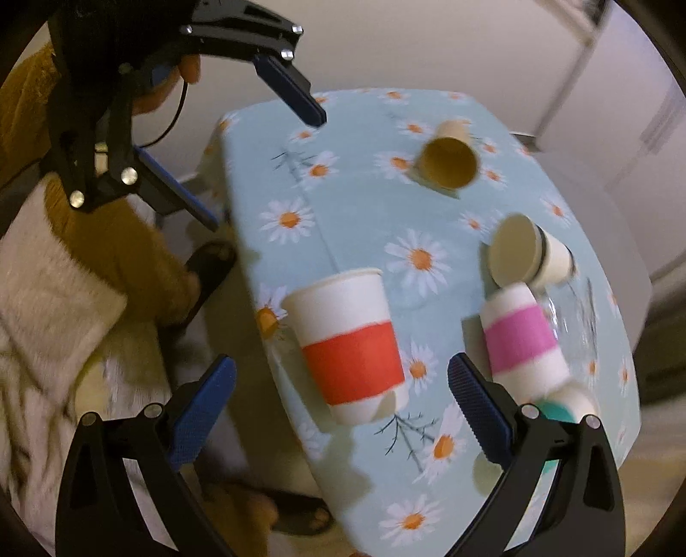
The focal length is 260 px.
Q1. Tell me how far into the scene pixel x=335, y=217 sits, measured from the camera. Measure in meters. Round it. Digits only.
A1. 0.25

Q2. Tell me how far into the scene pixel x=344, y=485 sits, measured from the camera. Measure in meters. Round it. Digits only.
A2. 0.16

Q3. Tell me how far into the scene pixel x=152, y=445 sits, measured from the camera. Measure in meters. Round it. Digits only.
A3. 0.05

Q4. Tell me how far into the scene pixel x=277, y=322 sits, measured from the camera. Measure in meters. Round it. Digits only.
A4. 0.21

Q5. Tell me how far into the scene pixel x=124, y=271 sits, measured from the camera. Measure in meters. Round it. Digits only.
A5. 0.26

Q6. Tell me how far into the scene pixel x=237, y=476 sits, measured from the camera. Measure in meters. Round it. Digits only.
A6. 0.47

